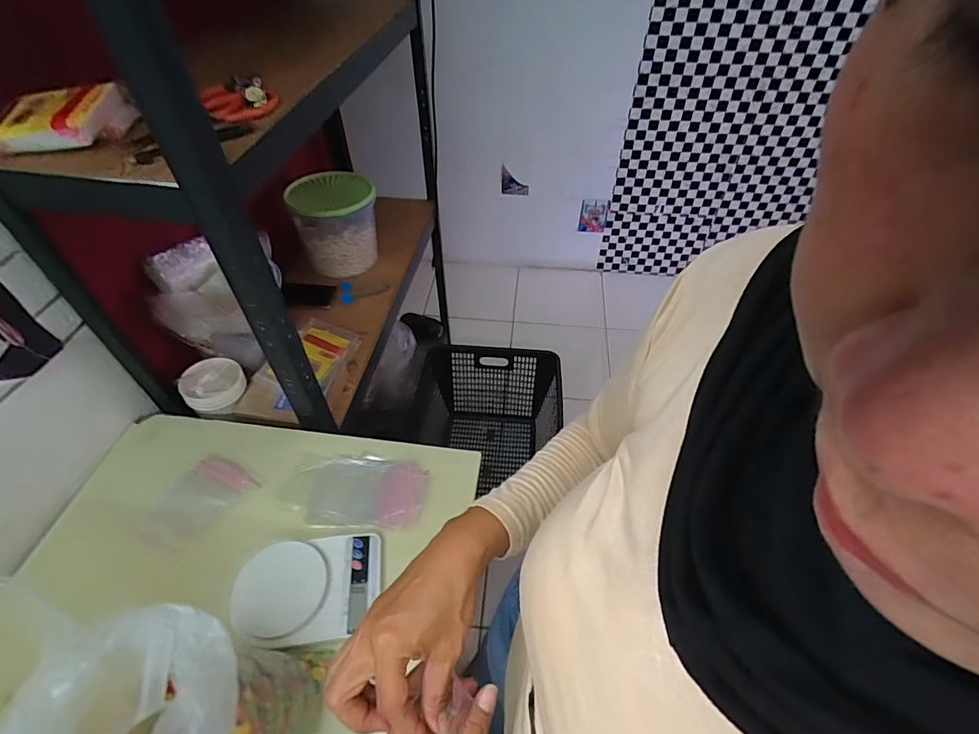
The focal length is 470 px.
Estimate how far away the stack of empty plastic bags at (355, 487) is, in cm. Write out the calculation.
Endpoints: (281, 490), (428, 492)
Real size ~ 22.3 cm
Apparent size = sqrt((428 - 281)**2 + (492 - 490)**2) = 147 px
Distance = focal length * real size / apparent size = 470 * 22.3 / 147 = 71.3 cm
